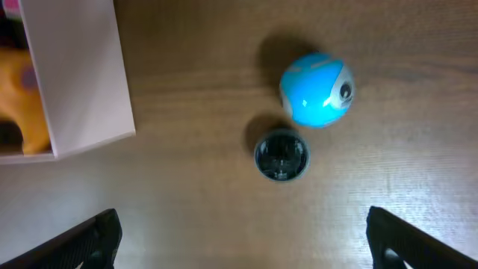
Operator: How do I reposition the tool tip sideways and up or down so it's aimed at the toy at column 20, row 101? I need it in centimetres. No need to be exact.
Robot: left by 16 / up by 2
Operator: How do I reposition the tool tip sideways and up or down so it's aimed at the blue ball at column 317, row 86? I need it in centimetres. No need to be exact.
Robot: right by 6 / up by 3
Operator: After a 3.9 cm push forward along its pointing axis, is the end effector still shy of the toy at column 20, row 101?
Robot: yes
